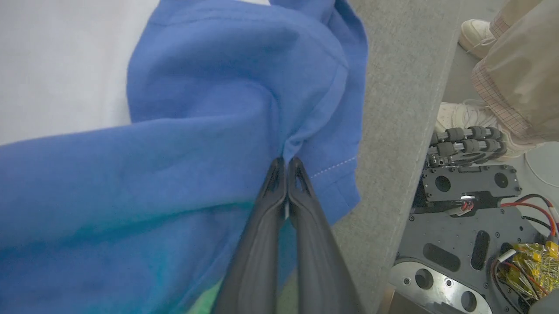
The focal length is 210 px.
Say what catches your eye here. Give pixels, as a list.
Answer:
- person (515, 66)

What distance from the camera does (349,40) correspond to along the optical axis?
0.13m

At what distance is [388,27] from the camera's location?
145 millimetres
